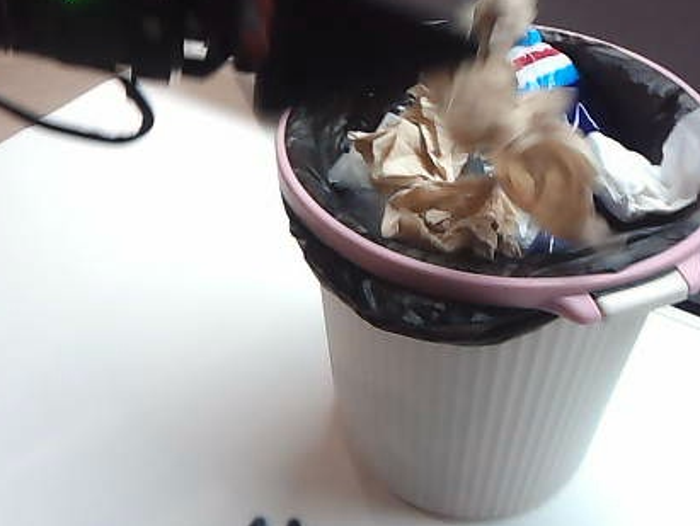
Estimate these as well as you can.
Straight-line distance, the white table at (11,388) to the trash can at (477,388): 15.9 inches.
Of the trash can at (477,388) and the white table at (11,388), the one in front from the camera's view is the trash can.
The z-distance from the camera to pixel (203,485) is 22.2 inches.
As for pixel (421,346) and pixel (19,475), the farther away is pixel (19,475).
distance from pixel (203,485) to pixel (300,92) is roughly 14.9 inches
